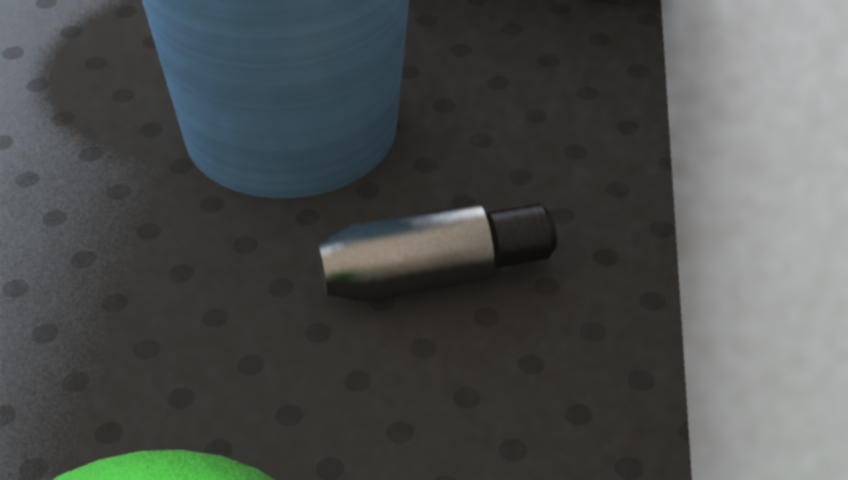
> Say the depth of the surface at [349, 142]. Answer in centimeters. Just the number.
31.9
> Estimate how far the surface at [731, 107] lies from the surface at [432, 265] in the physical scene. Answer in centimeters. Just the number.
7.7
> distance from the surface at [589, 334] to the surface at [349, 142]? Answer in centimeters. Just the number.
6.6
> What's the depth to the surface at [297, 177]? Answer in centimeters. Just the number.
32.1
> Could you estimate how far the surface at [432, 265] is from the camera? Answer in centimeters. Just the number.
29.5
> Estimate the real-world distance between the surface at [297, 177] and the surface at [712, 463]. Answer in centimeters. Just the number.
11.7
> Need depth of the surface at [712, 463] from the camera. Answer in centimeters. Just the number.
24.4
